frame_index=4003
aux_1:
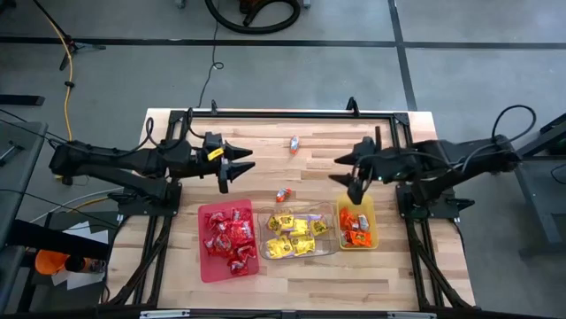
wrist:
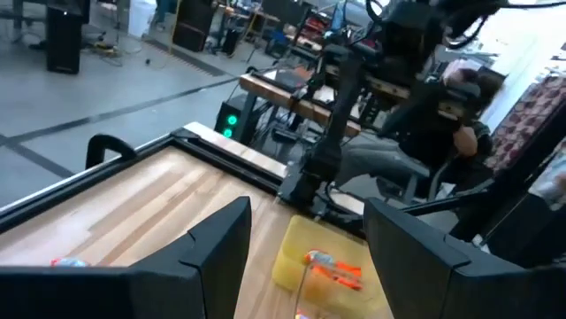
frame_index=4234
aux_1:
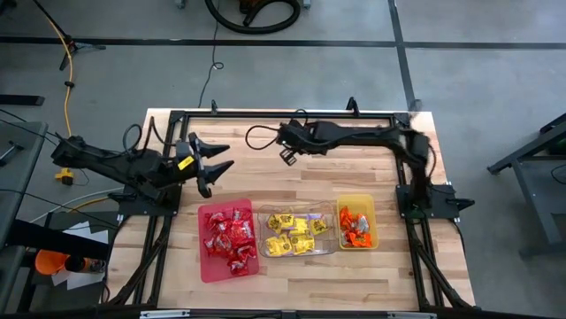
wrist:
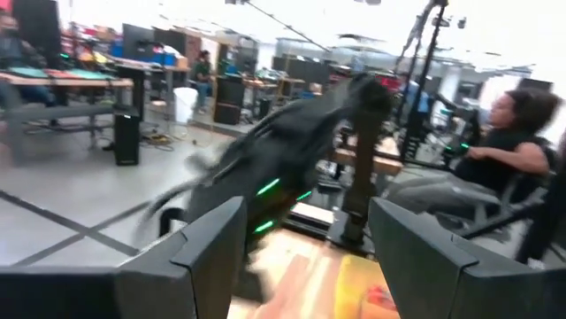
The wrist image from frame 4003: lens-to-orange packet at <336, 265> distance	51 cm
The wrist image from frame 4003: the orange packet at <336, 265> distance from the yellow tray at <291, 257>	8 cm
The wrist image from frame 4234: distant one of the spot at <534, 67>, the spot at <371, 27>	the spot at <371, 27>
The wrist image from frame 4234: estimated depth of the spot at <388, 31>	502 cm
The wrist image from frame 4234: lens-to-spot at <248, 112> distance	588 cm
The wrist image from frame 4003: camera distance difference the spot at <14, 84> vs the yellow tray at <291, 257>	184 cm
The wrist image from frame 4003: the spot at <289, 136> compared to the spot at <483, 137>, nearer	the spot at <483, 137>
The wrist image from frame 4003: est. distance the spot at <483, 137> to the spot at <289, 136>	161 cm
